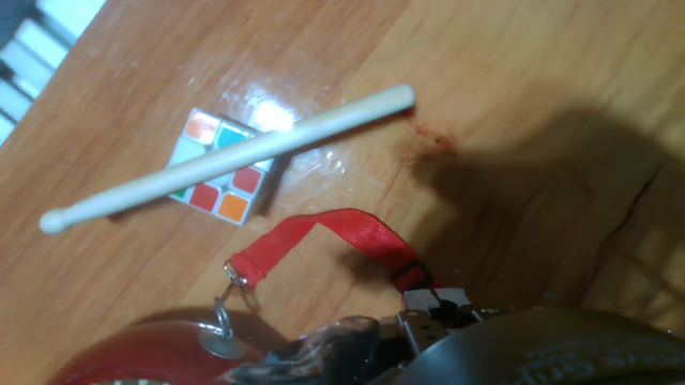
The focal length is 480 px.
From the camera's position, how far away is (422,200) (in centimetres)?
34.9

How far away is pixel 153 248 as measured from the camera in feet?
1.145

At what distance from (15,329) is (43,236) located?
7.3 cm

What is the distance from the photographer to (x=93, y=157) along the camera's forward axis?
1.124 ft

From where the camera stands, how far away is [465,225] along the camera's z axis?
351 millimetres

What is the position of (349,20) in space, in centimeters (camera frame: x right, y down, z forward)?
(0.0, -12.2, 33.7)

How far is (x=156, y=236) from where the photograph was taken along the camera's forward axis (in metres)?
0.348

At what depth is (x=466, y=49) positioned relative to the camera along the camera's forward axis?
34.1 cm

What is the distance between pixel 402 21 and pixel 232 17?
118 millimetres

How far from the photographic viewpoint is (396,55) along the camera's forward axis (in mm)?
340

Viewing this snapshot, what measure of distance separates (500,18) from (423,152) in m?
0.107

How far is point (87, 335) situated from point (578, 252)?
0.362m

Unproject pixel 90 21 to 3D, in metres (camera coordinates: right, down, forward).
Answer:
(-0.179, -0.120, 0.336)

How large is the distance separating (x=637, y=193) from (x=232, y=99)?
0.297 m

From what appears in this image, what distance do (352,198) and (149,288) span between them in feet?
0.527

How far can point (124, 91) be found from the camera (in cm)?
33.9

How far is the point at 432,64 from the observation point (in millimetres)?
341

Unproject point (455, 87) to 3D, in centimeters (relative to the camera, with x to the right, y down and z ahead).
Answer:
(7.5, -7.7, 34.3)
